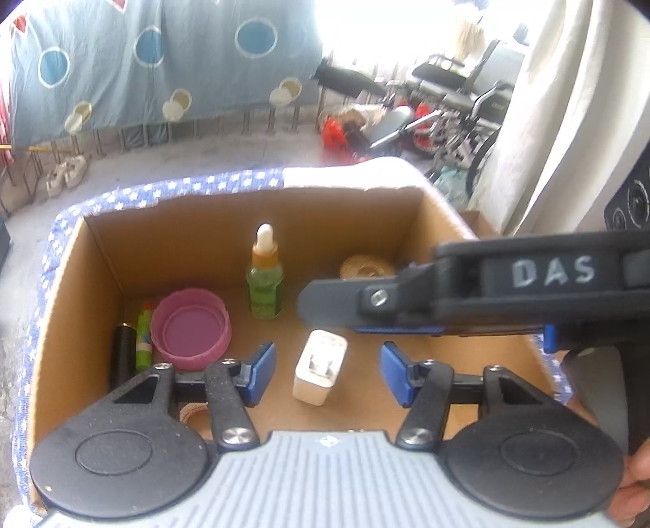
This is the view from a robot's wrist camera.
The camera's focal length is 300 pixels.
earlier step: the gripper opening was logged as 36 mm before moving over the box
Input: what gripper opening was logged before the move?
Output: 36 mm
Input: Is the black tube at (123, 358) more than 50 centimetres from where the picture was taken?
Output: no
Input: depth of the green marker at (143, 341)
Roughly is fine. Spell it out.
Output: twenty-one centimetres
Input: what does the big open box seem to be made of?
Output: cardboard, it looks like
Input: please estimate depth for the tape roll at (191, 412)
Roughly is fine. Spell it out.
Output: nineteen centimetres
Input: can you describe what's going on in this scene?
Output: a black and grey gripper with blue fingertips is held over an open box containing a dropper bottle, a pink round container, a white charger-like block and a few other small items. behind it there's a bed with a patterned blue-grey cover, a pair of shoes on the floor and what looks like a bike near a pale curtain. part of a person's hand shows at the right edge.
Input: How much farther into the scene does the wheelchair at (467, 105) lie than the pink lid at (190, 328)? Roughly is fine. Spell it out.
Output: eighty centimetres
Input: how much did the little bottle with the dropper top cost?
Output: can't tell from the photo
